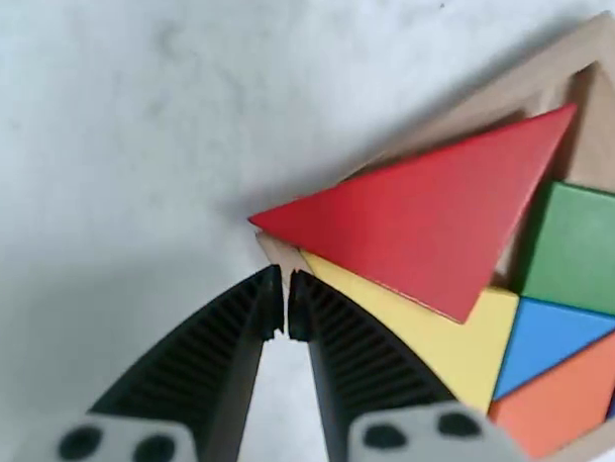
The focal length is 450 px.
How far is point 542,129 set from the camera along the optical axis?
13.9cm

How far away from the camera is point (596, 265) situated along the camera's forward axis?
0.483 feet

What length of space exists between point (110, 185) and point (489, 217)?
119mm

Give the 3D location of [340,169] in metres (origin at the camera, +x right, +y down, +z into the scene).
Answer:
(0.011, -0.019, 0.143)

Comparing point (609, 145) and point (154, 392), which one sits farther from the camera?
point (609, 145)

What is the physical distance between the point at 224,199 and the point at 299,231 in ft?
0.08

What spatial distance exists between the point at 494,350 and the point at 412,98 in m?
0.09

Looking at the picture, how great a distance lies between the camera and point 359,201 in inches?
5.61

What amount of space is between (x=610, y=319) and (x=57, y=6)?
0.20 meters

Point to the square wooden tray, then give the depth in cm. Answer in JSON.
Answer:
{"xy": [506, 94], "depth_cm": 13.8}

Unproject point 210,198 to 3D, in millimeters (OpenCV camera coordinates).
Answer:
(-30, -10, 143)

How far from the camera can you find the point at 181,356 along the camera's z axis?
97mm

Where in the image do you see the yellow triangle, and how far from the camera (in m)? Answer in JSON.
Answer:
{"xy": [435, 337], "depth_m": 0.153}

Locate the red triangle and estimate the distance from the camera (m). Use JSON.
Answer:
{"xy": [425, 225], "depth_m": 0.144}

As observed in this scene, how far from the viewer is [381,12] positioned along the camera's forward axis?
0.13 m

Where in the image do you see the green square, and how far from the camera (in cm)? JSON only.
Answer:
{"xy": [577, 251], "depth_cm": 14.7}

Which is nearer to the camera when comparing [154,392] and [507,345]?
[154,392]

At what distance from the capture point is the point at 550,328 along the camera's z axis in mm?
151

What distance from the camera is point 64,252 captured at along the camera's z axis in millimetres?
144

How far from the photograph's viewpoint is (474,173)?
0.464 feet

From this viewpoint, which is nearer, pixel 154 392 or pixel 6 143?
pixel 154 392

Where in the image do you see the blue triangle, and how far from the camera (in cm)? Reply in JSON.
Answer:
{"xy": [556, 337], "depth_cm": 15.1}
